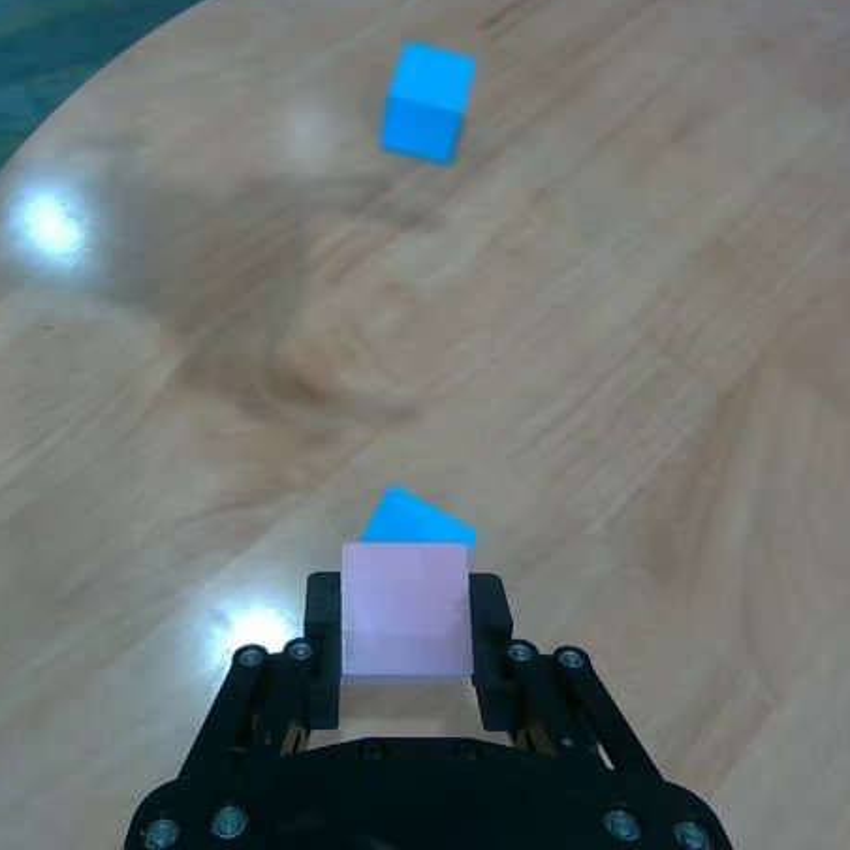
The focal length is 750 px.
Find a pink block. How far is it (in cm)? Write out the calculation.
Location: (407, 623)
Edges: (406, 544), (406, 676)
Size in pixels = 676 - 544 = 132 px
True size ≈ 2.7 cm
Depth = focal length * true size / size in pixels = 750 * 2.7 / 132 = 15.3 cm
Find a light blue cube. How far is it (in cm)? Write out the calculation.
Location: (433, 79)
Edges: (414, 157), (439, 49)
Size in pixels = sqrt((439 - 414)^2 + (157 - 49)^2) = 111 px
True size ≈ 4.3 cm
Depth = focal length * true size / size in pixels = 750 * 4.3 / 111 = 29.1 cm
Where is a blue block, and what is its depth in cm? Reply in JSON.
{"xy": [403, 519], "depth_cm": 21.7}
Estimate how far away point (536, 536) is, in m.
0.25
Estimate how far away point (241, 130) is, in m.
0.31
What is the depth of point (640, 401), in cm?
27.4
